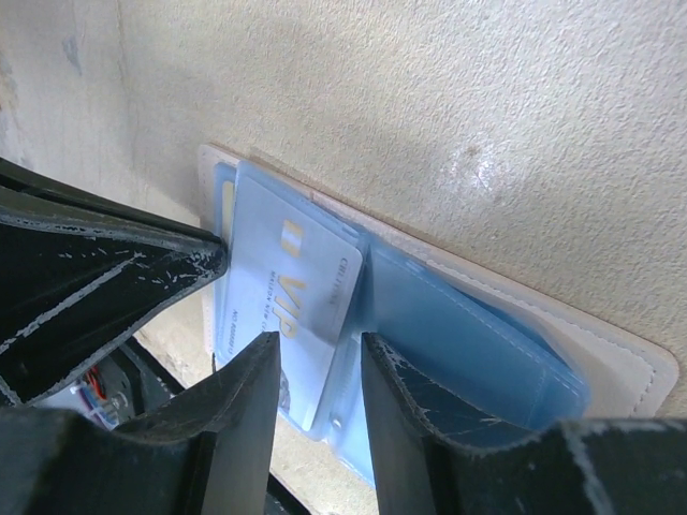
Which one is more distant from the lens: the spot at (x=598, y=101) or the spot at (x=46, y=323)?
spot at (x=46, y=323)

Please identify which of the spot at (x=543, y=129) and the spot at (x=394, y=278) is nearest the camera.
spot at (x=543, y=129)

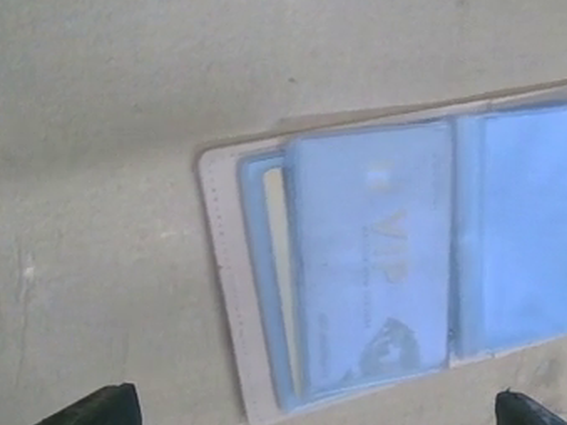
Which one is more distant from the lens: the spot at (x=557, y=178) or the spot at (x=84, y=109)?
spot at (x=557, y=178)

